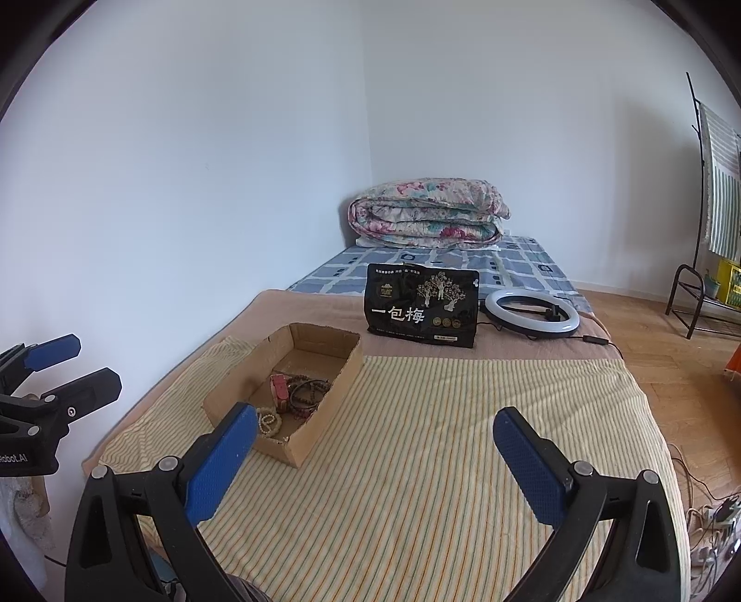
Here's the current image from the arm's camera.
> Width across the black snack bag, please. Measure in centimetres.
Roughly 15.2 centimetres
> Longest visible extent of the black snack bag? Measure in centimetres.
Roughly 23.4 centimetres
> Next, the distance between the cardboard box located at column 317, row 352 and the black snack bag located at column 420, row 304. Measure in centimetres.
Roughly 22.6 centimetres
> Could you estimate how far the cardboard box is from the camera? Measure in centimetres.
Roughly 55.6 centimetres
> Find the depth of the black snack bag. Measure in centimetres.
Roughly 56.7 centimetres
